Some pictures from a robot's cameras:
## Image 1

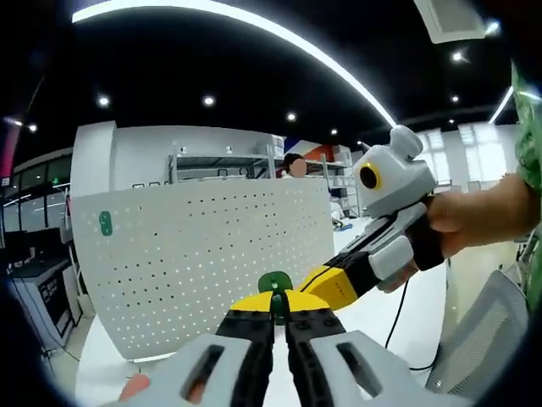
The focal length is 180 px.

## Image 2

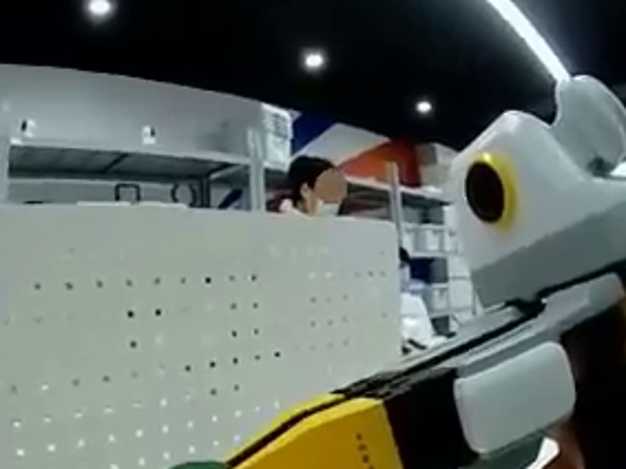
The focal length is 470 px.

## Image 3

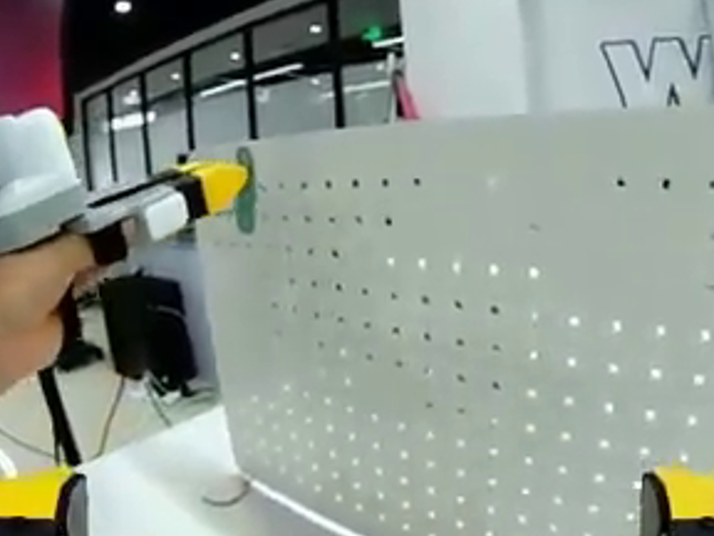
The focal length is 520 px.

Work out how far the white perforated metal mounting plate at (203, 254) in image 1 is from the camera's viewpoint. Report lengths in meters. Its depth is about 0.33 m.
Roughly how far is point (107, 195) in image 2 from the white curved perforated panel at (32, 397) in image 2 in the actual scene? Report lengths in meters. They're about 2.76 m apart.
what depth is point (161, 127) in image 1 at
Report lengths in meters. About 2.29 m.
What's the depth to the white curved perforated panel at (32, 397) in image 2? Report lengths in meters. The depth is 0.29 m.
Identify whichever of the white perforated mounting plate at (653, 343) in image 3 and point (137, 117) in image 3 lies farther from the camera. Point (137, 117) in image 3 lies farther out.
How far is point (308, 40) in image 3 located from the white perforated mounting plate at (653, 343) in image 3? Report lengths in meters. Close to 4.38 m.
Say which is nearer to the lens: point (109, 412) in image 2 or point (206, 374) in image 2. Point (109, 412) in image 2, I think.
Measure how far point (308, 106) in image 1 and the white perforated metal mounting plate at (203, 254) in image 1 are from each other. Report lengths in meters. Approximately 3.73 m.
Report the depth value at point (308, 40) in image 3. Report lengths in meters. Close to 4.12 m.
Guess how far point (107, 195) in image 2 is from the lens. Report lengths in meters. Somewhere near 2.79 m.
